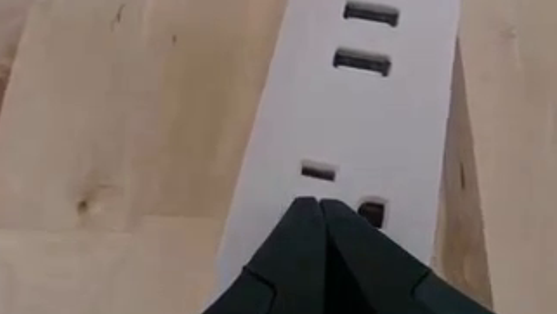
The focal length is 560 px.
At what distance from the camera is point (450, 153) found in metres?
0.149

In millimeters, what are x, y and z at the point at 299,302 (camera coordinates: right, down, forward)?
(2, 17, 66)

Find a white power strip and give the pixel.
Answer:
(360, 73)

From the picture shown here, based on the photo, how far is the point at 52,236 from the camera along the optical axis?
141mm

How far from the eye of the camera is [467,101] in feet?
0.511

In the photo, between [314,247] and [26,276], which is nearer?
[314,247]

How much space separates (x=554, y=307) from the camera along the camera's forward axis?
13.4 centimetres

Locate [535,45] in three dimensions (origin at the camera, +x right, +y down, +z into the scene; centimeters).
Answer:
(7.5, -3.3, 16.3)

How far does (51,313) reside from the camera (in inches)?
5.27

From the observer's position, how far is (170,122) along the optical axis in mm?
153

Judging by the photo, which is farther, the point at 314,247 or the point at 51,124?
the point at 51,124

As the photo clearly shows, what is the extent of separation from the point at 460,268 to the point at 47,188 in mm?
106

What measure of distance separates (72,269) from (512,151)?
117 mm

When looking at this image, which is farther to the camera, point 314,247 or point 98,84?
point 98,84

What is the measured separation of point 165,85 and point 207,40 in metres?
0.019

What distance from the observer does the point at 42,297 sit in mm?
135

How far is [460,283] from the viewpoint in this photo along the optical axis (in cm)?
13.6

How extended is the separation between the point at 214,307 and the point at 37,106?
0.368ft
